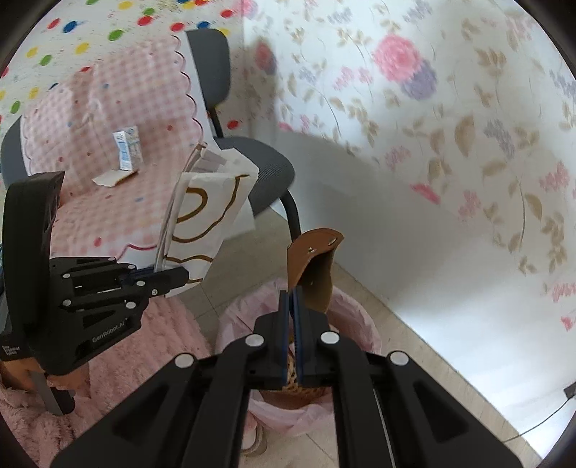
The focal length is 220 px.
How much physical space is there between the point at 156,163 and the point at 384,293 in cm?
74.7

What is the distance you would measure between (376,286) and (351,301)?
337mm

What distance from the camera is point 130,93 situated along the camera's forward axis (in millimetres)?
353

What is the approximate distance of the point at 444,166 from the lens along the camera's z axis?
33.2cm

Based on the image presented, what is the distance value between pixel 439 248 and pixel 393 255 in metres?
0.152

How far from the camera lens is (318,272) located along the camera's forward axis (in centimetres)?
15.0

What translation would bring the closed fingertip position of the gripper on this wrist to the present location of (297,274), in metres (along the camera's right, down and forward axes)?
(0.005, -0.017, 0.003)

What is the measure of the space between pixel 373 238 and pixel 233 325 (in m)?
0.439

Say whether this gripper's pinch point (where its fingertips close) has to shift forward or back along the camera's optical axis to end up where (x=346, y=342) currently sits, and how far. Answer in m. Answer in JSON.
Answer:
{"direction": "back", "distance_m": 0.055}

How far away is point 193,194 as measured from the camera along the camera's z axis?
0.134 meters

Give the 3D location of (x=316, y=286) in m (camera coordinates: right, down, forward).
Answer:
(0.020, 0.029, 0.147)

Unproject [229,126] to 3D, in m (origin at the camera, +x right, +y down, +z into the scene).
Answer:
(-0.241, -0.483, 0.805)

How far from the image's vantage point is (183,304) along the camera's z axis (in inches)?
11.72

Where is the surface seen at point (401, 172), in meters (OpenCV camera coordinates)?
(0.251, -0.155, 0.426)

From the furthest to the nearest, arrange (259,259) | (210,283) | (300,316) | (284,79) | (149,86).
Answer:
(259,259), (210,283), (284,79), (149,86), (300,316)

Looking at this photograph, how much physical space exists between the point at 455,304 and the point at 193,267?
579mm

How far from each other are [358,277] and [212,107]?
27.55 inches

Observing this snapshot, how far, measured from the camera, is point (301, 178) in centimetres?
74.9

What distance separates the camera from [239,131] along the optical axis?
33.22 inches

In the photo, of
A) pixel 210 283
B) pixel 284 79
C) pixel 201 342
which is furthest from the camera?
pixel 210 283

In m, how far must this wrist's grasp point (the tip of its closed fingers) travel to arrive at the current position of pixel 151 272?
0.117

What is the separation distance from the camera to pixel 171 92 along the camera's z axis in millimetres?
408

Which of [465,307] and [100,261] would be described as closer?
[100,261]

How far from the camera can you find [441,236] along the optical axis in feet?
1.327

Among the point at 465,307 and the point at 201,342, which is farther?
the point at 465,307

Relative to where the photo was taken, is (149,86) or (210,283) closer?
(149,86)

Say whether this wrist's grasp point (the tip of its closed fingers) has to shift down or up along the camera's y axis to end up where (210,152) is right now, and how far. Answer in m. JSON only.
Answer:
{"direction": "up", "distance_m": 0.102}
